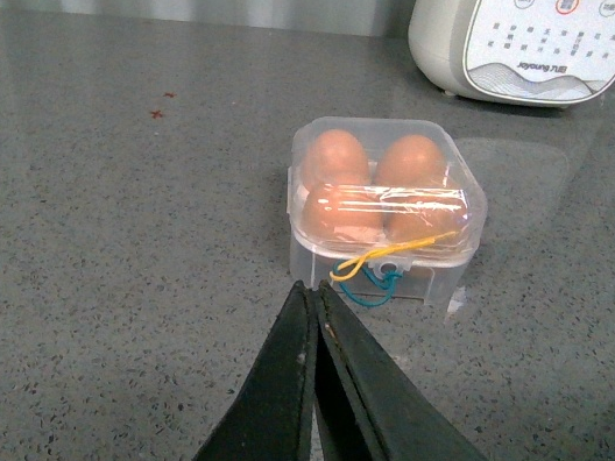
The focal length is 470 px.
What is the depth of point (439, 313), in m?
0.246
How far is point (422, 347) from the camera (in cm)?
22.7
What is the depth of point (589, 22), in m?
0.414
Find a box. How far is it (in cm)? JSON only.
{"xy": [386, 192], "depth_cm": 22.9}
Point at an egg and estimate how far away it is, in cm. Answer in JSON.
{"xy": [337, 161], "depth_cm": 26.5}
